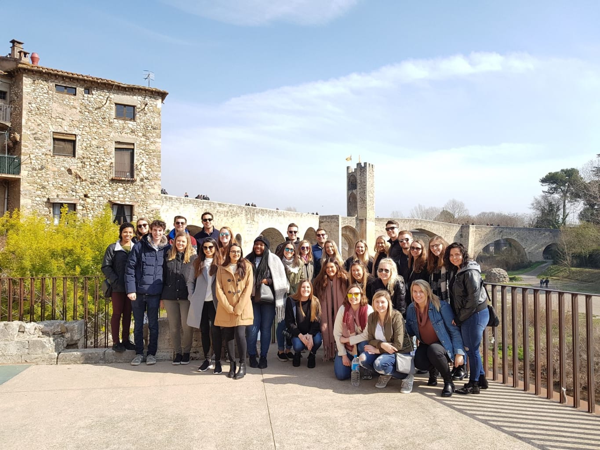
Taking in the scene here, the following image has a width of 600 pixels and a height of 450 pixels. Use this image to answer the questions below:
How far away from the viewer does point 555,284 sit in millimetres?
32719

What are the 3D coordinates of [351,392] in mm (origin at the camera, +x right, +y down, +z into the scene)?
(499, 1622, 3967)

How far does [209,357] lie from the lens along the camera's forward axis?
193 inches

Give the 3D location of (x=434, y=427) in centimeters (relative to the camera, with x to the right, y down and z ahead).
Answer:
(102, 155, 312)

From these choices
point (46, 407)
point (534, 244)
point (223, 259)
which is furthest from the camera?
point (534, 244)

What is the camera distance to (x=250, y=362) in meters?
4.89

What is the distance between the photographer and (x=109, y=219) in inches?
504

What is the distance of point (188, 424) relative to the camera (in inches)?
124

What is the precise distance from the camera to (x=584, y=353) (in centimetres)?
1091

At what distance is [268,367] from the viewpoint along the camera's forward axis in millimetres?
4836

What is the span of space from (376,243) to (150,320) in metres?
3.02

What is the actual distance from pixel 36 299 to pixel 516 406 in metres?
9.22

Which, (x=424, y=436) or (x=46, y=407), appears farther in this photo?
(x=46, y=407)

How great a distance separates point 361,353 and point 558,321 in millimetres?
1870

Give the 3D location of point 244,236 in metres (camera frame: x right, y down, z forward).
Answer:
(-3.12, 0.65, 22.86)

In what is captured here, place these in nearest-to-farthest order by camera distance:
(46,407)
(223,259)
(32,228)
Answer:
(46,407), (223,259), (32,228)

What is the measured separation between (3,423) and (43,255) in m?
8.02

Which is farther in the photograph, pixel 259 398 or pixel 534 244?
pixel 534 244

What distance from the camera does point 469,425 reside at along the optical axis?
10.4 ft

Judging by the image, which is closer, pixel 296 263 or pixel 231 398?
pixel 231 398

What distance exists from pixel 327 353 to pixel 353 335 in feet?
2.63

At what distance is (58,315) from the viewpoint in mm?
8555

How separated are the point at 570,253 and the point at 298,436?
3927 cm
